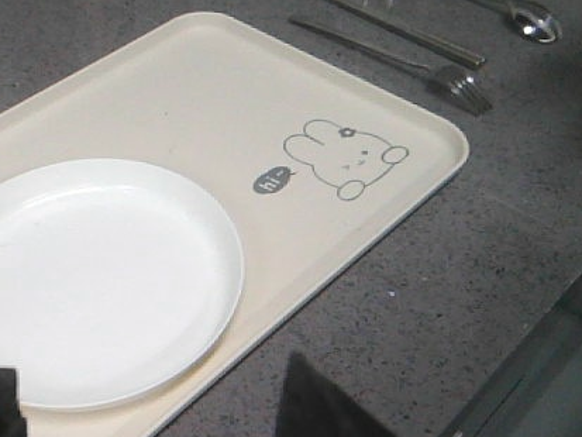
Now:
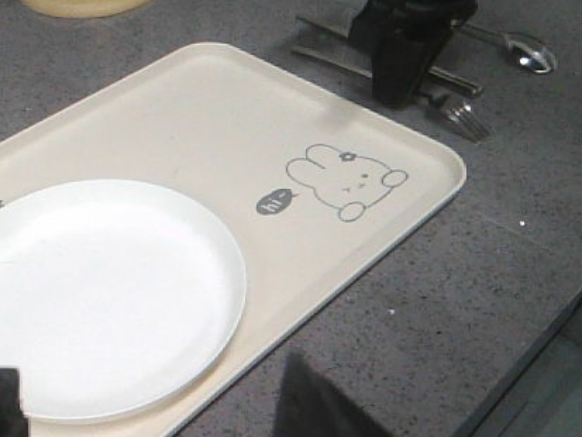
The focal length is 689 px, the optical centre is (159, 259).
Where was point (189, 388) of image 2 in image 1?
[185, 374]
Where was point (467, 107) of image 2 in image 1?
[469, 79]
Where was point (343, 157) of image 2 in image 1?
[342, 132]
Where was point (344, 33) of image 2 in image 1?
[343, 0]
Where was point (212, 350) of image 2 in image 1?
[208, 335]
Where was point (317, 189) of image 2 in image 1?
[316, 167]
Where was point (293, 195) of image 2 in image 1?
[291, 173]
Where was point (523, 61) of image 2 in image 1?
[527, 30]
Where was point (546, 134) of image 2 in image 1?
[549, 107]
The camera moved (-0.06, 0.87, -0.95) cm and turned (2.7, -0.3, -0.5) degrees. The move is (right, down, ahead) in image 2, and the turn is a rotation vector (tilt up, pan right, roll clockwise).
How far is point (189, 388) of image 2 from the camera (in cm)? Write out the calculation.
In image 1: (185, 374)
Lens distortion: small
Corrected for the turn = (185, 374) rotated by (-2.7, 0.3, 0.5) degrees = (188, 408)
Shift in y = 408 - 388 = 20 px
Pixels from centre = 408 - 259 = 149 px
Depth = (focal length * move down - pixels from centre * move ahead) / shift = (689 * 0.87 - 149 * (-0.95)) / 20 = (599.43 - (-141.55)) / 20 = 740.98 / 20 = 37.0 cm
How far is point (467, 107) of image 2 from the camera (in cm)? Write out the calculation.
In image 1: (469, 79)
Lens distortion: small
Corrected for the turn = (469, 79) rotated by (-2.7, 0.3, 0.5) degrees = (471, 116)
Shift in y = 116 - 107 = 9 px, too small to triangulate
Estimated depth ~ 51.9 cm
